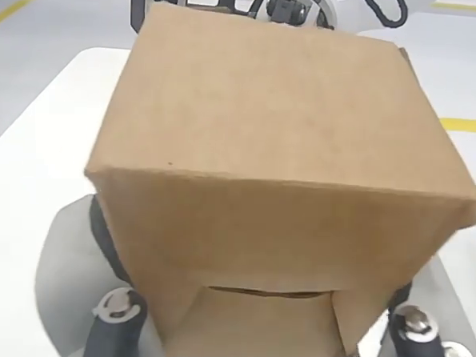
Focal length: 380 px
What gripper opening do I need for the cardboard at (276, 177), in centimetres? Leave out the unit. 8.4
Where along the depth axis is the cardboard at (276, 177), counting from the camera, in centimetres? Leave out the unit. 7.1
